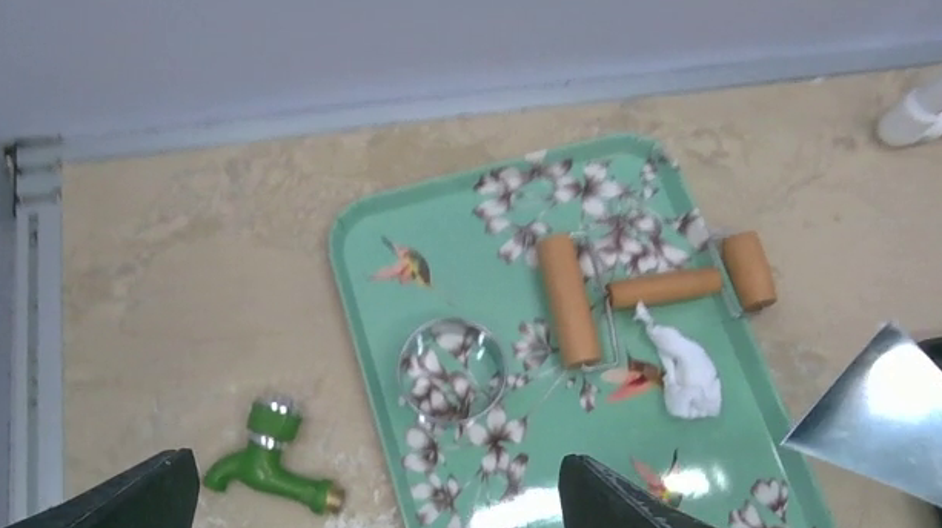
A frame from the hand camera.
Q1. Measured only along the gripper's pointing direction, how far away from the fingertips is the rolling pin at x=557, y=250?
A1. About 33.5 centimeters.

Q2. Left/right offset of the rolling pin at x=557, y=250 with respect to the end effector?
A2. 12.6 centimeters right to line up with the rolling pin at x=557, y=250.

